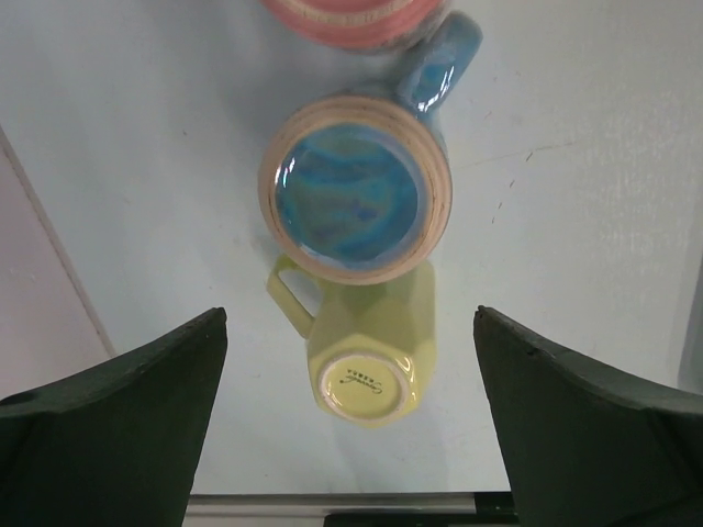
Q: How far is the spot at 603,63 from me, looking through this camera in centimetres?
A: It's roughly 24.2cm from the lens.
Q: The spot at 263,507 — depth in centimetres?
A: Its depth is about 46.1cm.
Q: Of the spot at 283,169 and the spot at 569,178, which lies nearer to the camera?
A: It looks like the spot at 283,169 is nearer.
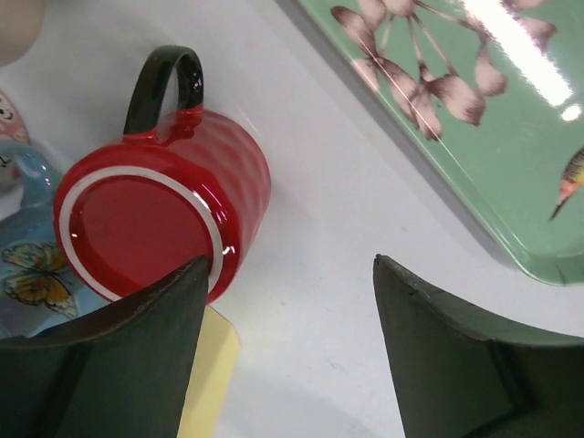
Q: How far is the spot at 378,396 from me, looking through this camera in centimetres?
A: It's roughly 29.4cm from the lens.
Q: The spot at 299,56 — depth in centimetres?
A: Its depth is about 19.3cm.
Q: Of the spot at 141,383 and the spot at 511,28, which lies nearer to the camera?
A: It looks like the spot at 141,383 is nearer.
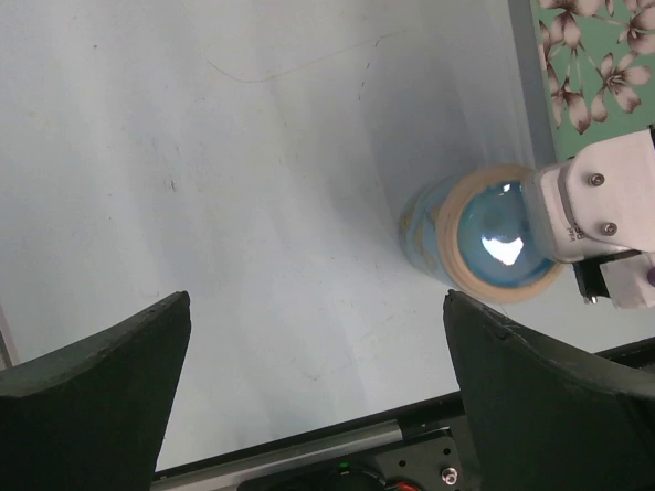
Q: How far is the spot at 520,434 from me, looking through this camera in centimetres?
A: It's roughly 9.3cm from the lens.
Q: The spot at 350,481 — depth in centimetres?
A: Its depth is about 35.7cm.
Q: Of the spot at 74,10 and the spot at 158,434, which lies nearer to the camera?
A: It looks like the spot at 158,434 is nearer.
